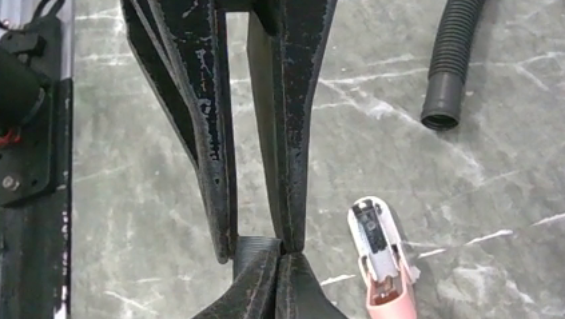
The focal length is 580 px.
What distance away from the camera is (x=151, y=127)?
0.484 metres

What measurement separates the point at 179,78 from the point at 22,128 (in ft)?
1.473

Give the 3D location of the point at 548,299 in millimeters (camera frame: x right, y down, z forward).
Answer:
(150, 79, 316)

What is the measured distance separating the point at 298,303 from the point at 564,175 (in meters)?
0.292

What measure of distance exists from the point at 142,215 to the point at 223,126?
1.092 feet

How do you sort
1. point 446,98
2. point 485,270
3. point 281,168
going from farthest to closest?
point 446,98 > point 485,270 > point 281,168

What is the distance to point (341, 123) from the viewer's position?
0.418 m

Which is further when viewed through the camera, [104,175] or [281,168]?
[104,175]

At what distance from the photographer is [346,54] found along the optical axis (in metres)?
0.444

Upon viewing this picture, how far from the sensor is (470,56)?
15.86 inches

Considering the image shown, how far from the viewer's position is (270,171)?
0.147m

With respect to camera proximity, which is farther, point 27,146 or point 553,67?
point 27,146

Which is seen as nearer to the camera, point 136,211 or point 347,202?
point 347,202

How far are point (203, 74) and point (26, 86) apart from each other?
1.447ft

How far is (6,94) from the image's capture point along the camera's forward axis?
1.641 ft

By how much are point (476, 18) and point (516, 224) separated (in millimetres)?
147

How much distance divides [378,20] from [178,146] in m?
0.184

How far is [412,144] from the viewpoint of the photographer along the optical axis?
390 mm

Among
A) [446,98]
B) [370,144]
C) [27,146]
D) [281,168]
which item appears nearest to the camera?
[281,168]

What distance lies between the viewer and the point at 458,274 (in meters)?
0.342

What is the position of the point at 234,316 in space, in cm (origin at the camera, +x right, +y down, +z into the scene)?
(-0.8, 2.7, 9.8)

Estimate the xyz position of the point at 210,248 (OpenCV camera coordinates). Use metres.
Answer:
(-0.051, 0.064, 0.413)

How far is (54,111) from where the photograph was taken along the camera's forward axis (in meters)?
0.526
